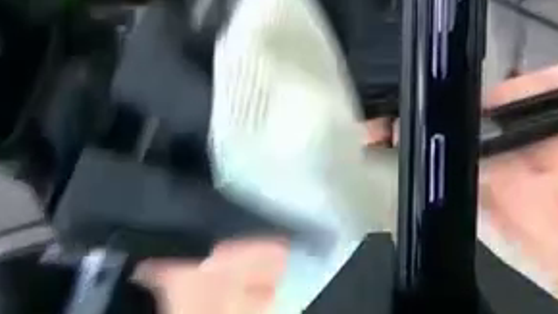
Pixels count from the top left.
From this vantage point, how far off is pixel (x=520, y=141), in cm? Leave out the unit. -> 66.1
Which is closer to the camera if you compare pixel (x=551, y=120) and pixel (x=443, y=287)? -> pixel (x=443, y=287)
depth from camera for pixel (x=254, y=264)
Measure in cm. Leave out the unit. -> 61.5
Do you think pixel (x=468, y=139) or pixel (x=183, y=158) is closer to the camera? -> pixel (x=468, y=139)
